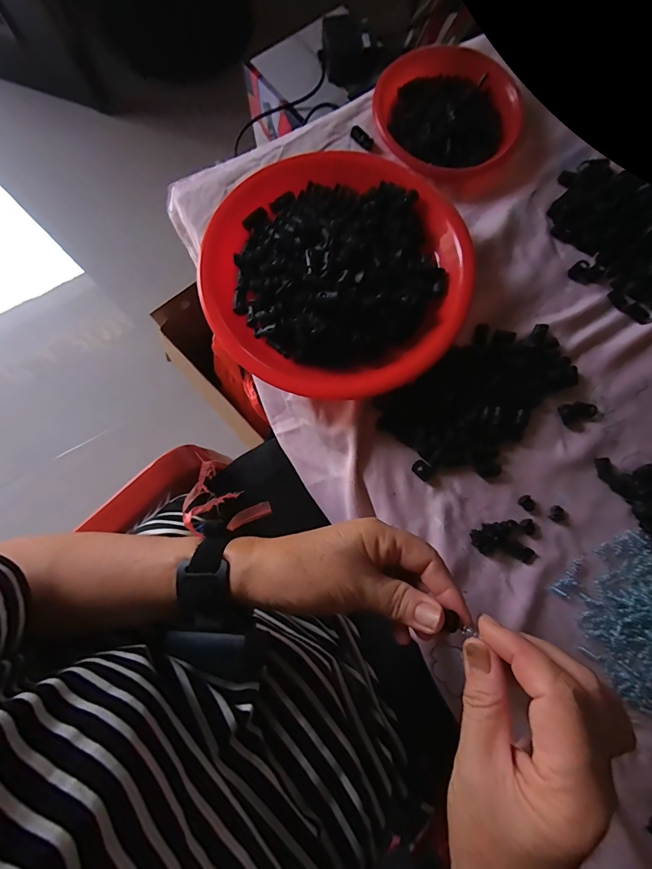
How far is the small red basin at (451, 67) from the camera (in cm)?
41.4
